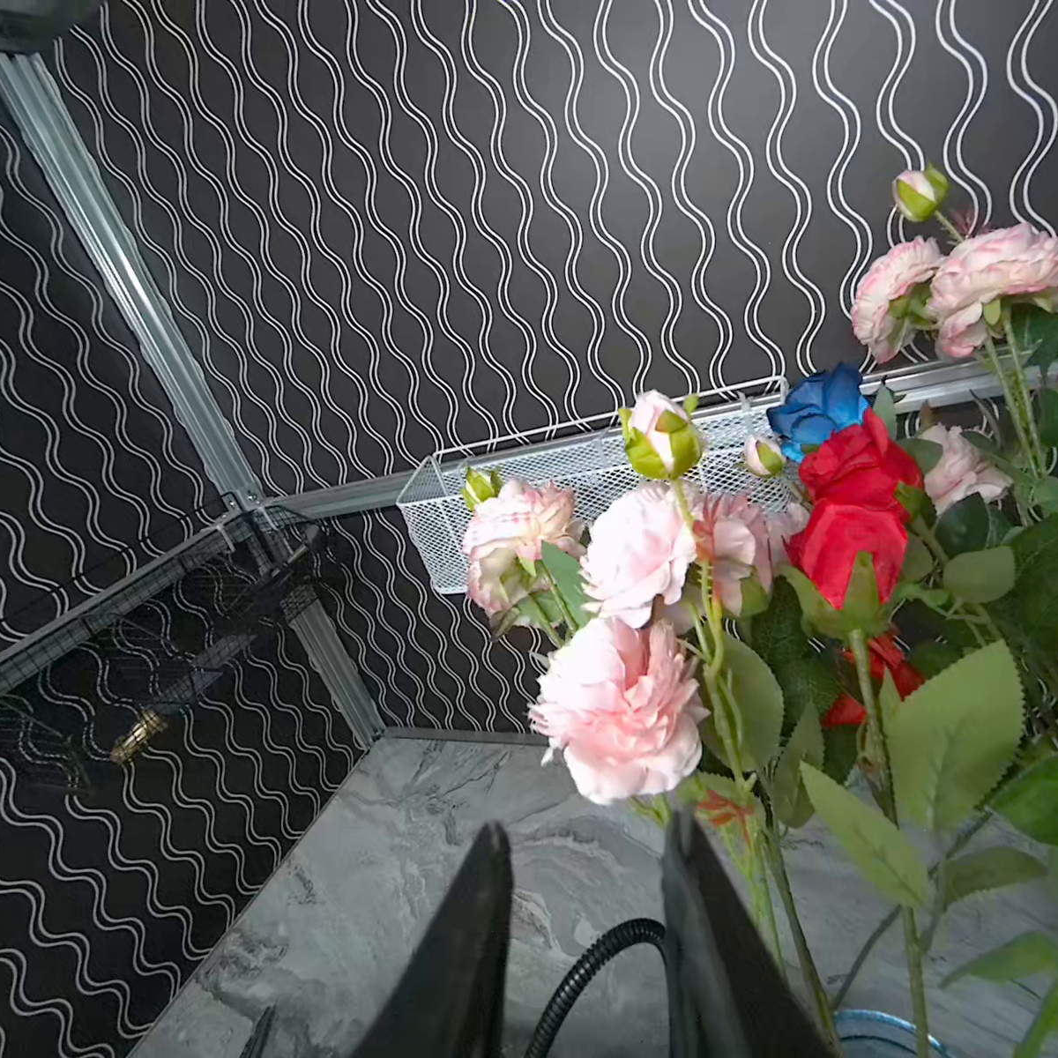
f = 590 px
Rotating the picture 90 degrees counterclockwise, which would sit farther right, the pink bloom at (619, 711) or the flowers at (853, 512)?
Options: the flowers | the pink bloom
the pink bloom
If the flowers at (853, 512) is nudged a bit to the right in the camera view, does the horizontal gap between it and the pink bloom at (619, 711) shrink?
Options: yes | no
no
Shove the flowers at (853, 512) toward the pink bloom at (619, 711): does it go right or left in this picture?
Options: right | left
left
